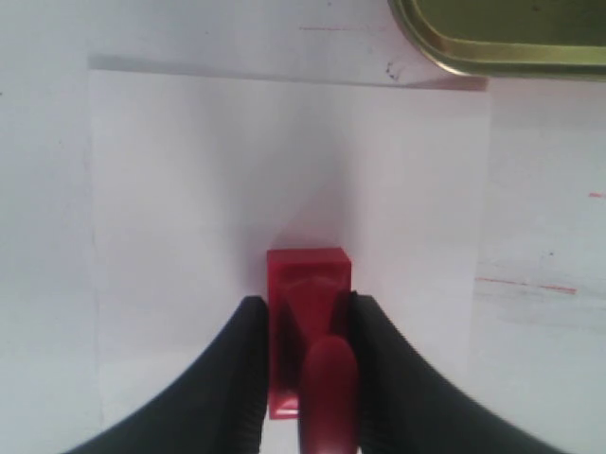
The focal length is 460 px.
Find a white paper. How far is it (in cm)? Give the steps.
Location: (218, 170)
Edge pixels: (97, 247), (478, 239)
Span in pixels = √((478 - 97)² + (247 - 239)²) = 381 px
Physical span ≈ 10.8 cm
Distance from the camera = focal length · physical span / span in pixels = 460 · 10.8 / 381 = 13.0 cm
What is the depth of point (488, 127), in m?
0.132
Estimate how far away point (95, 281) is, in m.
0.128
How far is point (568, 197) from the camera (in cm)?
13.9
